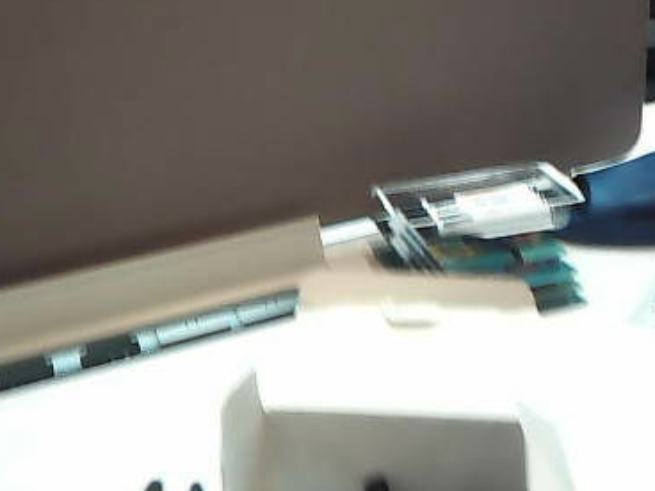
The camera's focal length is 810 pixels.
How far back from the lens is the spot at pixel (629, 399)? Roughly is fine. Answer: around 0.61 m
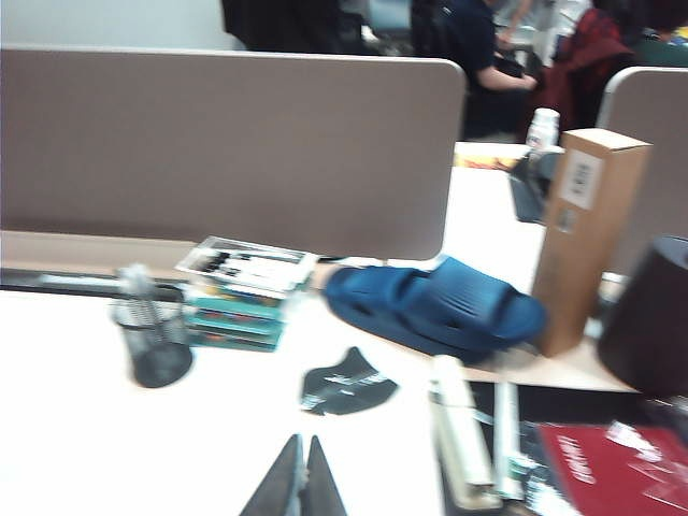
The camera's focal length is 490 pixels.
How far back from the lens is the spot at pixel (224, 69)? Roughly is fine. Answer: around 0.69 m
